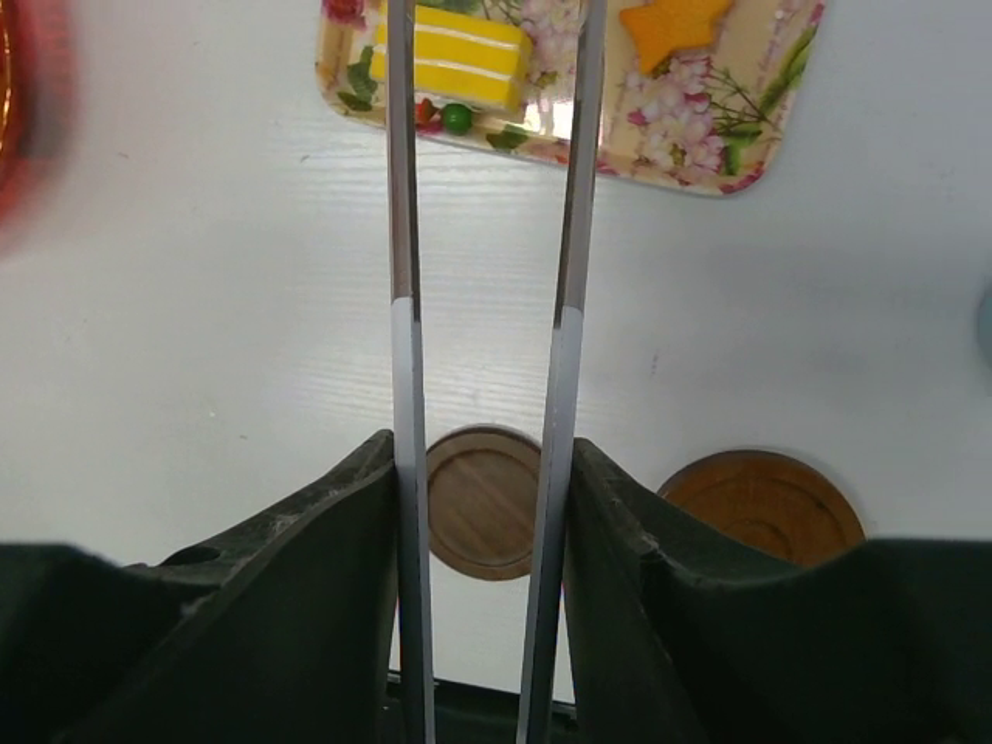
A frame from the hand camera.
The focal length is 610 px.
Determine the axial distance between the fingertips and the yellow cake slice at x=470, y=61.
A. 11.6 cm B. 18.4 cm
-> B
